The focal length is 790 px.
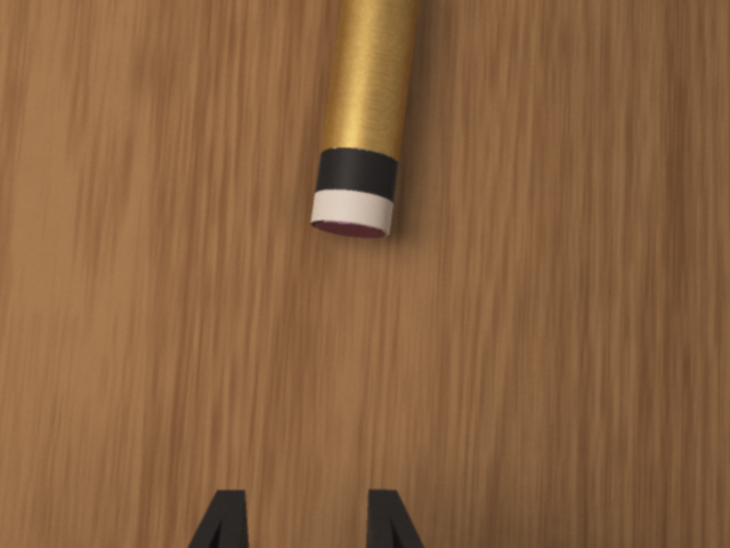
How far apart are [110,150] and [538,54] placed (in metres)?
0.11

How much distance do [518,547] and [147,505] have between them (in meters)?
0.09

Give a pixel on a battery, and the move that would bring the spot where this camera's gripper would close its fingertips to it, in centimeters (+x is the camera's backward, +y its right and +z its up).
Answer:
(365, 118), offset (-3.5, 1.0, 7.8)

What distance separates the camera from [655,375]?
8.18 inches

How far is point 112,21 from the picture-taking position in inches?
7.19

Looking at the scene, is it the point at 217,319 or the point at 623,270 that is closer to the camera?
the point at 217,319

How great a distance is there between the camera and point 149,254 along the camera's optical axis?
180 mm

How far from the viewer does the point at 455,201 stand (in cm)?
19.9

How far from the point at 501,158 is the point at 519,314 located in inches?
1.57

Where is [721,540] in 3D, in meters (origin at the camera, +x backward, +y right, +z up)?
(-0.208, 0.091, -0.068)

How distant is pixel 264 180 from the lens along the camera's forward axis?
7.39 inches

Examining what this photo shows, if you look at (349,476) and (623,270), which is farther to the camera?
(623,270)

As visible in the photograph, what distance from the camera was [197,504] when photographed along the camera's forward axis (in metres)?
0.18

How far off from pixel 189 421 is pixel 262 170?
0.06m

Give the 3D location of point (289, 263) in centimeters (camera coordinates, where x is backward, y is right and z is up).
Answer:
(-18.7, -1.8, 0.3)

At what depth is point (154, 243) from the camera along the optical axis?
0.18 metres

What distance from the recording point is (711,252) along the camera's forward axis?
8.46 inches
